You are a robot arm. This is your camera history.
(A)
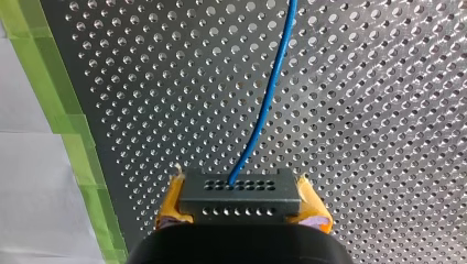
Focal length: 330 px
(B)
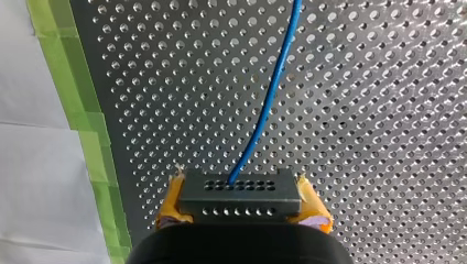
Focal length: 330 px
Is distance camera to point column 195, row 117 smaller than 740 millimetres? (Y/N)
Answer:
Y
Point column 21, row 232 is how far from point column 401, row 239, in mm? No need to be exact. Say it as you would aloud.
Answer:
Six hundred eleven millimetres
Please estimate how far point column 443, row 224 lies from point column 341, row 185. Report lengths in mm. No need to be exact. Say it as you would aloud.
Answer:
One hundred fifty-one millimetres
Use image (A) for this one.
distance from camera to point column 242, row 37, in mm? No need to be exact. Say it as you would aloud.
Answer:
Three hundred forty-eight millimetres
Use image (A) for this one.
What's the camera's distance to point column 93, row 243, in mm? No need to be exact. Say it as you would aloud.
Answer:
Five hundred twenty-three millimetres
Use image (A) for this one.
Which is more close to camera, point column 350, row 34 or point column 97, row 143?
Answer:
Point column 350, row 34
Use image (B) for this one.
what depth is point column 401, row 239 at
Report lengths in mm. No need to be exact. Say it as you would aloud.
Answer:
Four hundred sixty-two millimetres
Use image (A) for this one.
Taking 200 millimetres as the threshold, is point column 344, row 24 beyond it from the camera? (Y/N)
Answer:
Y
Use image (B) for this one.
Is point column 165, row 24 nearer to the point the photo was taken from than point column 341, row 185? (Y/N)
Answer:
Y
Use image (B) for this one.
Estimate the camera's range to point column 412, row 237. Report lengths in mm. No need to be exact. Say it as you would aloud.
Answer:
Four hundred fifty-nine millimetres
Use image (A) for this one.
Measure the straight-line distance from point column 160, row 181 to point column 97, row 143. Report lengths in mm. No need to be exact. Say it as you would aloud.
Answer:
Ninety-four millimetres
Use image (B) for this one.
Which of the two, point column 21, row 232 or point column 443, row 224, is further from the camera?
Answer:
Point column 21, row 232
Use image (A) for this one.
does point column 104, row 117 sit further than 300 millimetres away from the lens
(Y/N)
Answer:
Y
